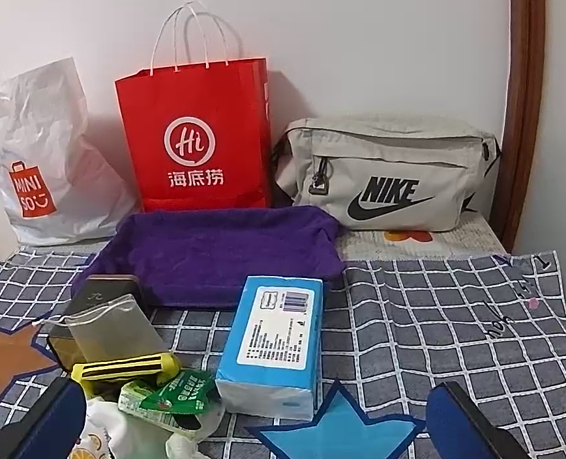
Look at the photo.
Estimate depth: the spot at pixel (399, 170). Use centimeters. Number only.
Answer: 62.1
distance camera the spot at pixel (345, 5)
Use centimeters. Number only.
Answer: 62.6
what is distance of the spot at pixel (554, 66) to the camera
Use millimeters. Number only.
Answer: 559
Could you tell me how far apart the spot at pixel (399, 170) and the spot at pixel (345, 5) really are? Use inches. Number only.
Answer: 12.2
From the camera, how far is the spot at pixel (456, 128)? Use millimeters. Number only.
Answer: 624
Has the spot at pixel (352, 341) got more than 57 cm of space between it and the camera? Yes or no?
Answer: No.
